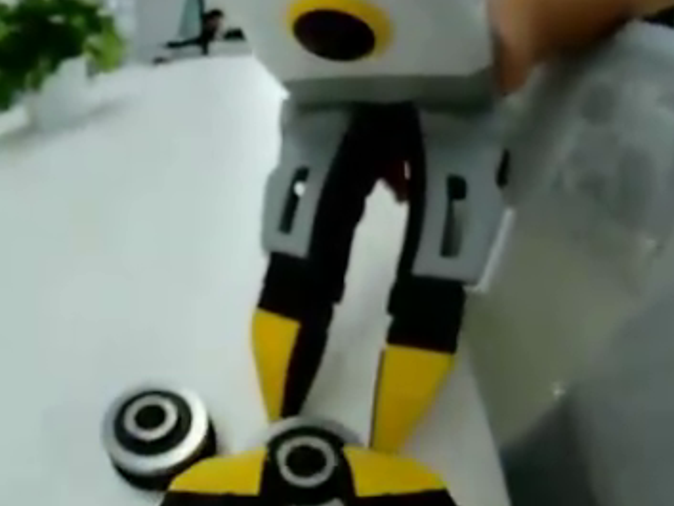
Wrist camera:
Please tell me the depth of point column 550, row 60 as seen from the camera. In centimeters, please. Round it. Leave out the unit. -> 22
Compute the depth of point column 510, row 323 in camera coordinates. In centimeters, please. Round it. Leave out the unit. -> 21
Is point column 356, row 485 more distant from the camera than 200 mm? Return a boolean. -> false
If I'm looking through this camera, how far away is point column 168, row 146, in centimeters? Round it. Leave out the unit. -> 47
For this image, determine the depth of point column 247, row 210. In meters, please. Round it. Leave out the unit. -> 0.31
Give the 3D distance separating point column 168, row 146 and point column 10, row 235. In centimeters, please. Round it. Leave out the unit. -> 24
